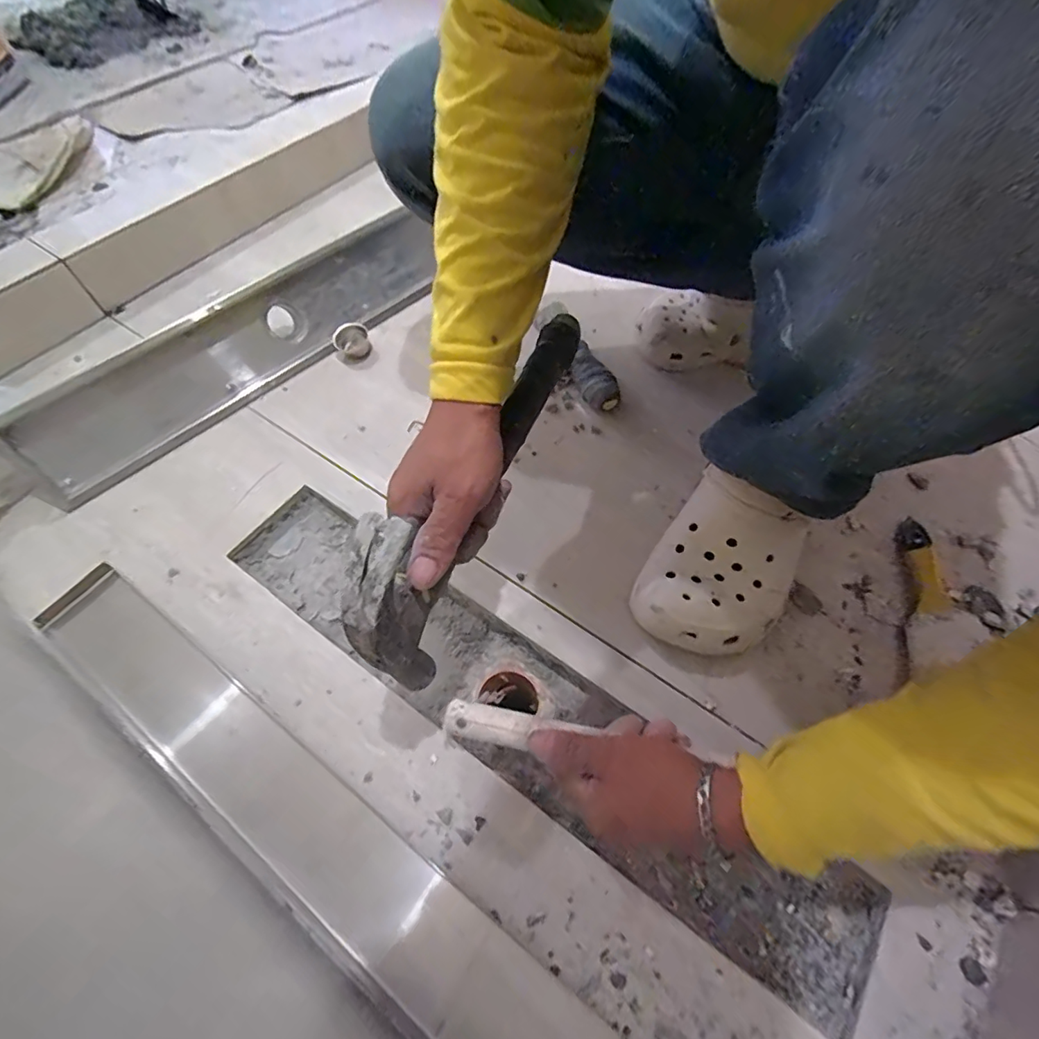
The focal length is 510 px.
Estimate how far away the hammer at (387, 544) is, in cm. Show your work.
Opposite edges: (559, 314), (398, 684)
Actual span across the line of sight ≈ 29.7 cm
Apparent span = sqrt((559 - 398)^2 + (684 - 314)^2) = 404 px
Distance = focal length * actual span / apparent span = 510 * 29.7 / 404 = 37.5 cm
